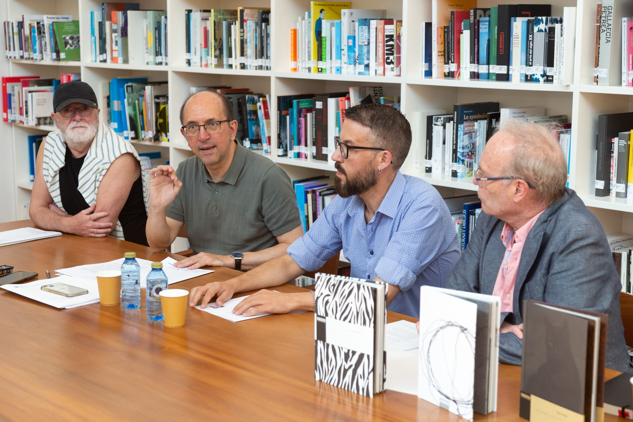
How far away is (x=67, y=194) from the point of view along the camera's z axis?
2.88m

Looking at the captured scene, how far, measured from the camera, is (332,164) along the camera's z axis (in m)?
3.12

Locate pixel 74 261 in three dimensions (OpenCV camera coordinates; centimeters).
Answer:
(-83, 17, 226)

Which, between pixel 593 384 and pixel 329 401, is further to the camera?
pixel 329 401

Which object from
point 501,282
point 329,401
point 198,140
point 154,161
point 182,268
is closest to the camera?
point 329,401

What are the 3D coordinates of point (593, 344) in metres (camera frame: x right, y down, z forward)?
(0.43, 0.21, 1.02)

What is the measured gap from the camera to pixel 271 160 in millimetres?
2955

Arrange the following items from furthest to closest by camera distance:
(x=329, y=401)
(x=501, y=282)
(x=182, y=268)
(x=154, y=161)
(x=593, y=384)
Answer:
(x=154, y=161), (x=182, y=268), (x=501, y=282), (x=329, y=401), (x=593, y=384)

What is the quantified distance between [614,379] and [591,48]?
1436 millimetres

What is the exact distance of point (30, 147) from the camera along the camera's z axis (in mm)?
5148

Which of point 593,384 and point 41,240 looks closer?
point 593,384

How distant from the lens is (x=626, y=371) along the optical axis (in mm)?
1551

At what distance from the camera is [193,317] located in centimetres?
171

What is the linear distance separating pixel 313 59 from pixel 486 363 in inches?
91.2

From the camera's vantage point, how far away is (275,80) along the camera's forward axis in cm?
331

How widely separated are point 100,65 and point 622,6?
10.5 ft

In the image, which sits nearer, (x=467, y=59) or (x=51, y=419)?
(x=51, y=419)

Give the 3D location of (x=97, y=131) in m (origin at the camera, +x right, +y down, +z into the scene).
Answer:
(-0.96, -0.34, 2.85)

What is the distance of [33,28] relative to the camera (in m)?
4.71

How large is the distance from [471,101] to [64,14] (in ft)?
11.8

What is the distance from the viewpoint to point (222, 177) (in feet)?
8.61

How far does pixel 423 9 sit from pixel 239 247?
127cm

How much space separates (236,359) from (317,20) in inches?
83.6
